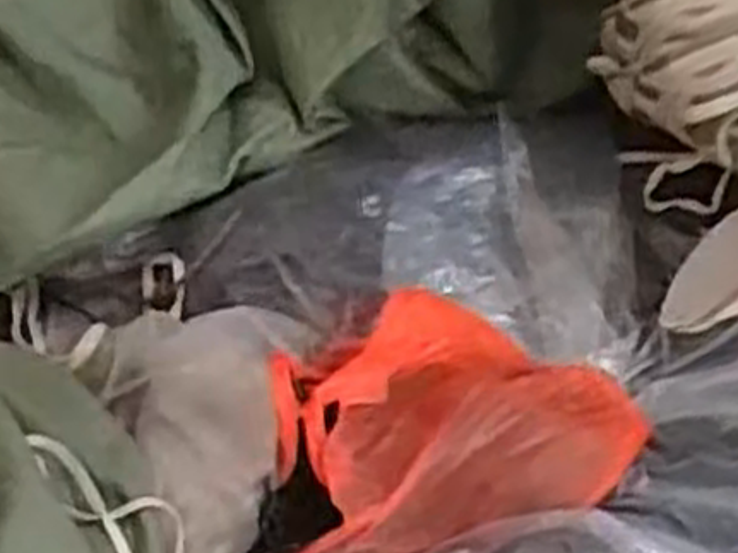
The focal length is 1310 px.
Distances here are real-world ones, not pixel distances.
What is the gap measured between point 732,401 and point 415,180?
321 millimetres

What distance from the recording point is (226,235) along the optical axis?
101.9 cm

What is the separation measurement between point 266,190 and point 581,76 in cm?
32.6

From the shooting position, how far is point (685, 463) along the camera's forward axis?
94.0 cm

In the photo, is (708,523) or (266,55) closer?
(708,523)

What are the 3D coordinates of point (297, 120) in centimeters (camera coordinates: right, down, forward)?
(-6.4, -13.9, 117.5)

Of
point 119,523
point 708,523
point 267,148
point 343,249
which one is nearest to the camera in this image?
point 119,523

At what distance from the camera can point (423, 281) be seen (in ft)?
3.367

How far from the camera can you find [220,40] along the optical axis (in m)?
1.207

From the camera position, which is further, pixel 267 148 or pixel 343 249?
pixel 267 148

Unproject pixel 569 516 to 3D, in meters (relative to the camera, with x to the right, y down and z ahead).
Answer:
(0.132, 0.158, 0.856)

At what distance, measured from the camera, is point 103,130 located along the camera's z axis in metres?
1.184

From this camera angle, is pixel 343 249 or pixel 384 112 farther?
pixel 384 112

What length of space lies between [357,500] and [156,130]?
1.421 feet

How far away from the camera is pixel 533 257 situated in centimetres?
111.9

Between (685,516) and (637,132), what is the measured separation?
1.200ft

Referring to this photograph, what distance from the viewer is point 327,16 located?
1194mm

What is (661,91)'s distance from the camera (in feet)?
3.332

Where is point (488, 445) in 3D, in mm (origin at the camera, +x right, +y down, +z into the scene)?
(83, 118, 905)

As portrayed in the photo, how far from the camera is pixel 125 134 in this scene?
1.182 meters

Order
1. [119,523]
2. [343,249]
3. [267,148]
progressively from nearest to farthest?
[119,523]
[343,249]
[267,148]

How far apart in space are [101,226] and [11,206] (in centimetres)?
8.1

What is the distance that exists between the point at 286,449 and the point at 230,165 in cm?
28.3
